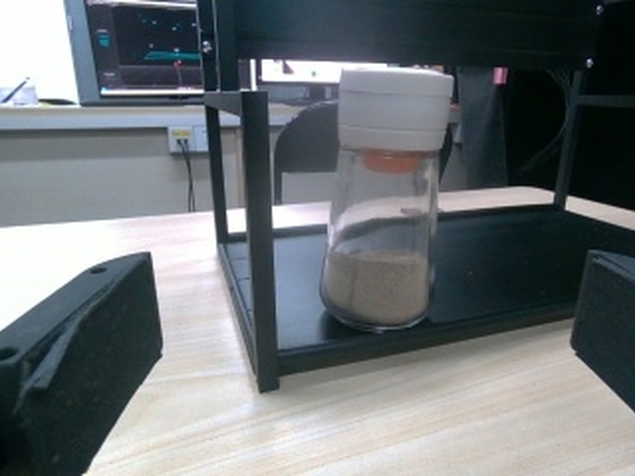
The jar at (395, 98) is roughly 2.6 in across.
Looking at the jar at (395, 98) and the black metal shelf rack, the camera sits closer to the jar.
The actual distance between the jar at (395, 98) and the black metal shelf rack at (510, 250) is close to 10.6 in.
